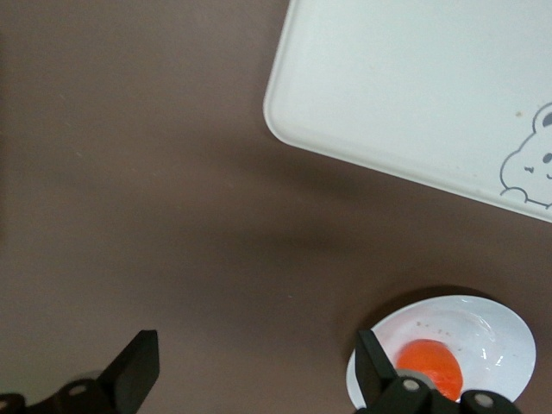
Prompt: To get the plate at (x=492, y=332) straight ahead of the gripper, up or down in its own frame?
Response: Move down.

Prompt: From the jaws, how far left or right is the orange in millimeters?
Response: Close to 183 mm to the right.

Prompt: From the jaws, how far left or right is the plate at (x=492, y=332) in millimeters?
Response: Close to 263 mm to the right.

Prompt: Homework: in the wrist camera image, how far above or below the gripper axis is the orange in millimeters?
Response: Offset is 137 mm down.

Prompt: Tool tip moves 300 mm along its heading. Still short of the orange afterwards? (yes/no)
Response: No

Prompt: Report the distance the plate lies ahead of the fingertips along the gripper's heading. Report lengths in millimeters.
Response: 222 mm along the approach axis.

